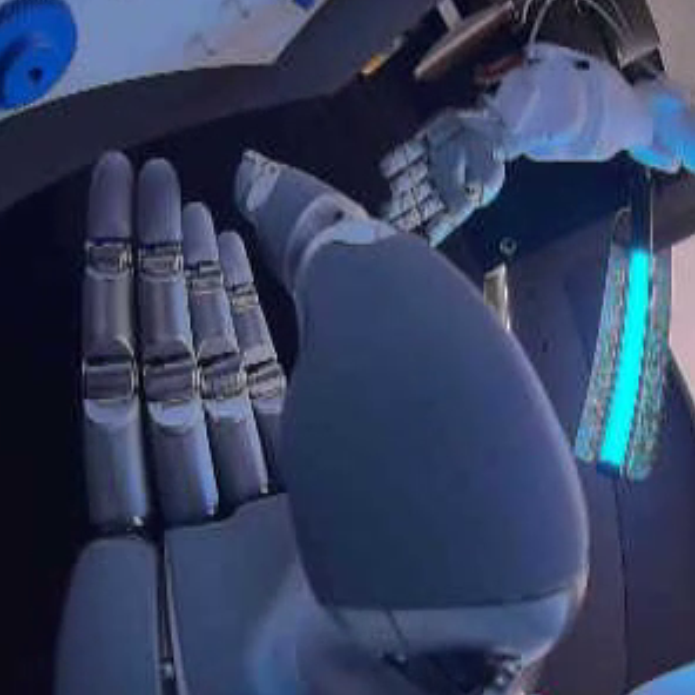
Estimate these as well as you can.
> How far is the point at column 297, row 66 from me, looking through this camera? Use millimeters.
~399 millimeters
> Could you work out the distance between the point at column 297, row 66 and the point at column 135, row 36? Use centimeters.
~32.5 centimeters
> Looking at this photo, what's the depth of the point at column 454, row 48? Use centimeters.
~132.0 centimeters
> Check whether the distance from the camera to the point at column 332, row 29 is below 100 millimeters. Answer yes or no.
no
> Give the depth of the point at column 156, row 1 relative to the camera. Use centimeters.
~12.4 centimeters
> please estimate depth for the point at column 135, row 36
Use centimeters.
~13.6 centimeters
